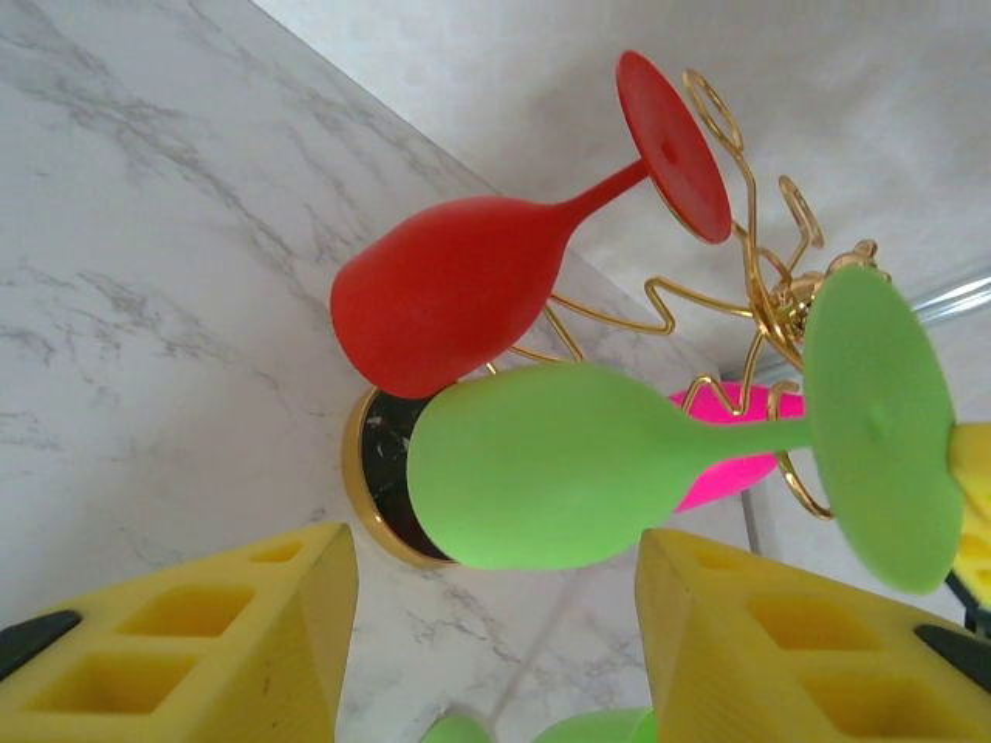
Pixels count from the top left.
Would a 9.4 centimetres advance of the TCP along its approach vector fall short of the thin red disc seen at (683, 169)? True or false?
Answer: true
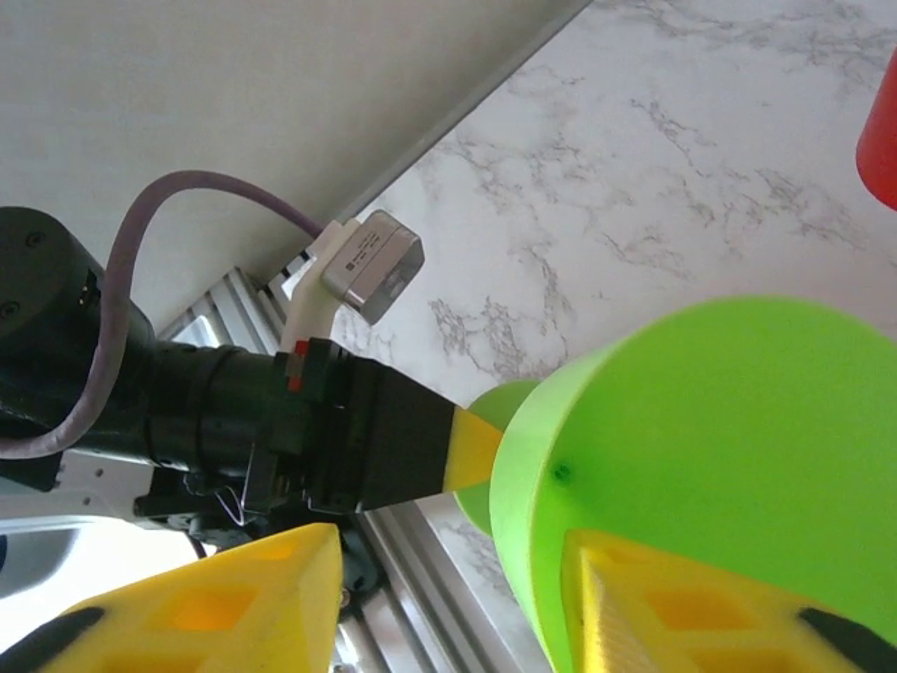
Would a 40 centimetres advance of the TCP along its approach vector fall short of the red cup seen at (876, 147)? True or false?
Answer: false
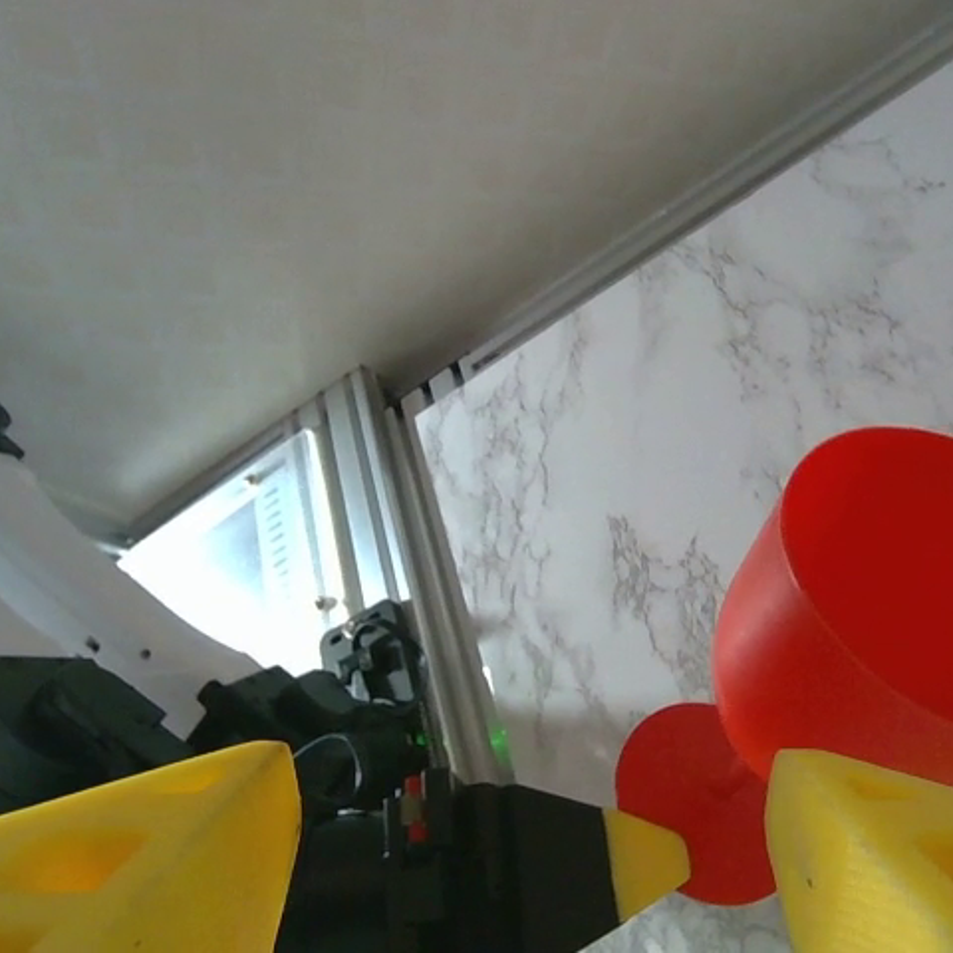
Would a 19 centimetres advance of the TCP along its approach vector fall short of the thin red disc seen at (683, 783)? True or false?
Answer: false
